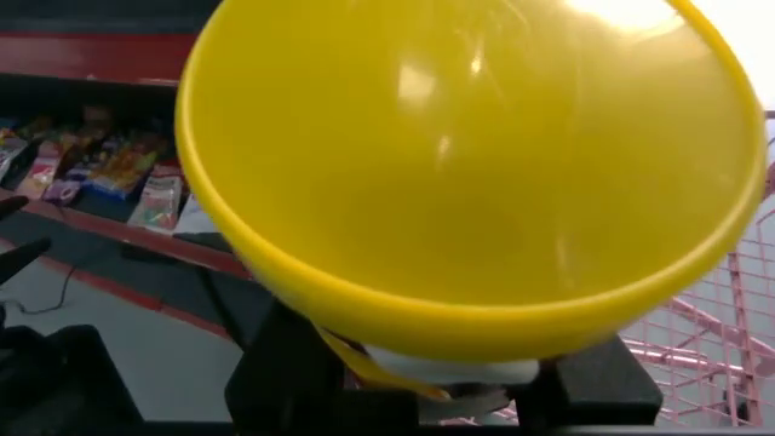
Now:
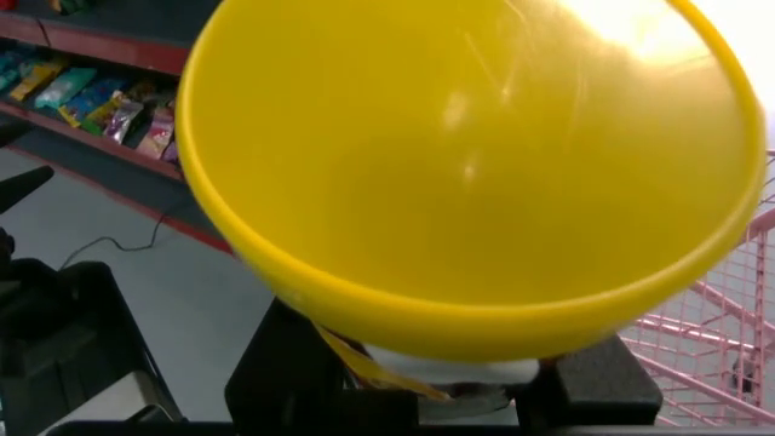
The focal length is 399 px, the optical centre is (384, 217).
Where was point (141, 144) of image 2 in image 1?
[21, 185]
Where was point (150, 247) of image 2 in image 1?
[60, 307]
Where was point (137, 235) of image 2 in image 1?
[44, 296]
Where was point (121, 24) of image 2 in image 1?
out of view
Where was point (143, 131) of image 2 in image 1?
[26, 170]
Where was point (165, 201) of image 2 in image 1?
[77, 254]
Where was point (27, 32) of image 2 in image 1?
out of view
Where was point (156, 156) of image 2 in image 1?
[36, 197]
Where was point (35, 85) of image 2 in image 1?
out of view
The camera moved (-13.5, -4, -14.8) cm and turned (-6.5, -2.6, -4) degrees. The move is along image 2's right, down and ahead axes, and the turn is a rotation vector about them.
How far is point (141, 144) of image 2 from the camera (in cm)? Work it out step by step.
In image 1: (21, 185)
Lens distortion: small
Without the rotation = (21, 185) rotated by (6.5, 2.6, 4) degrees = (51, 117)
Disparity in x = 51 − 141 = -90 px
Pixels from centre = 51 − 384 = -333 px
Depth = (focal length × move right − pixels from centre × move ahead) / disparity = (399 × (-13.5) − (-333) × (-14.8)) / (-90) = (-5386.5 − 4928.4) / (-90) = -10314.9 / (-90) = 114.6 cm
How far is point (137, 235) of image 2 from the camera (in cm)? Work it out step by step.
In image 1: (44, 296)
Lens distortion: small
Without the rotation = (44, 296) rotated by (6.5, 2.6, 4) degrees = (75, 226)
Disparity in x = 75 − 137 = -62 px
Pixels from centre = 75 − 384 = -309 px
Depth = (focal length × move right − pixels from centre × move ahead) / disparity = (399 × (-13.5) − (-309) × (-14.8)) / (-62) = (-5386.5 − 4573.2) / (-62) = -9959.7 / (-62) = 160.6 cm
